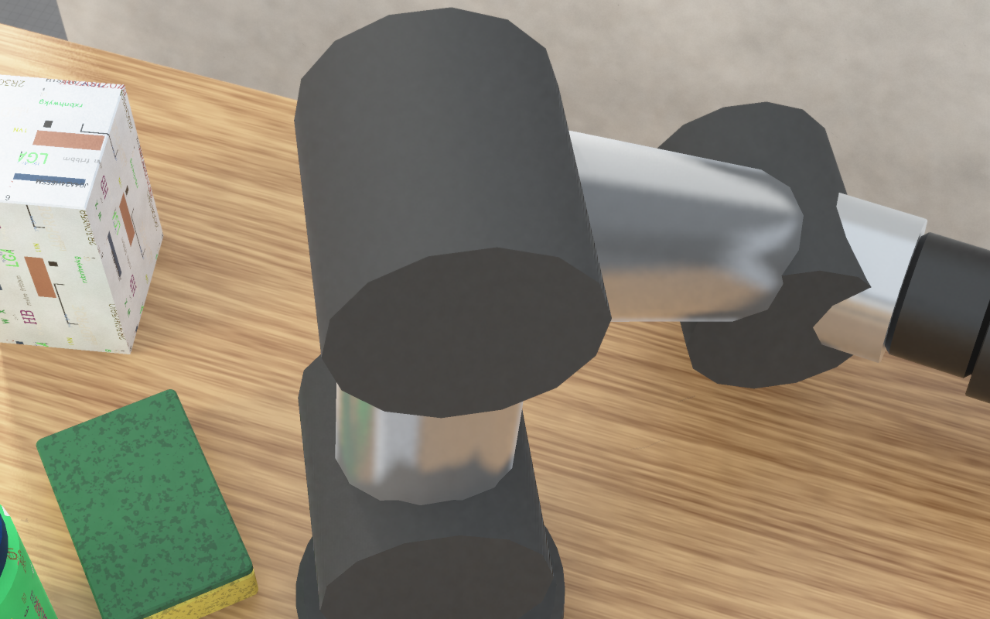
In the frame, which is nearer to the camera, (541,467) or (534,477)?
(534,477)

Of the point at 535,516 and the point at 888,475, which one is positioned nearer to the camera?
the point at 535,516

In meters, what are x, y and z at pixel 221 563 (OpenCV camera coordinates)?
(-0.125, 0.117, 0.838)

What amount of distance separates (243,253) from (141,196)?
6.8cm

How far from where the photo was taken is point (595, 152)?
65.1 centimetres

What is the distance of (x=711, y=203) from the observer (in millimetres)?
726

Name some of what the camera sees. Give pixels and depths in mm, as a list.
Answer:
- sponge (147, 514): 853 mm

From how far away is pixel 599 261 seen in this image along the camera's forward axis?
0.639 meters

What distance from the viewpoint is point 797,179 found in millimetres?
837

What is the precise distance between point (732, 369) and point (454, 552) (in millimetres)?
218

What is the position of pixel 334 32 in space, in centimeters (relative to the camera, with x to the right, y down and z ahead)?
(-11.8, -20.4, 134.5)

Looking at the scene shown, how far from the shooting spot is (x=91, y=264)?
0.876 meters

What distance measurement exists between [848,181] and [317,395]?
0.641 m

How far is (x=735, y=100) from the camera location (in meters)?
1.260

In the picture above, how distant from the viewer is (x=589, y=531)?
87.7 cm

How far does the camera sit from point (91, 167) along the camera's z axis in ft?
2.801

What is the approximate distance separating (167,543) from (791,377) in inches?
11.99

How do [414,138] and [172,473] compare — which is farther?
[172,473]
